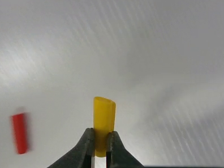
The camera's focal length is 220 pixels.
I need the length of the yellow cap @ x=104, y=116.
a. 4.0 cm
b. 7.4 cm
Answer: a
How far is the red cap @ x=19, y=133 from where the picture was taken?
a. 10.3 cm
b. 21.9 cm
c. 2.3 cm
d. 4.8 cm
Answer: b
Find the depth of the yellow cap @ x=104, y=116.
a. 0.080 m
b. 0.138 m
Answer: b
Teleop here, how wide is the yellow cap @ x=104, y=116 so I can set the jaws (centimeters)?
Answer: 1.3 cm
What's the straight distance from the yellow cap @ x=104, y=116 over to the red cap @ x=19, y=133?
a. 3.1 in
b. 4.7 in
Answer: b
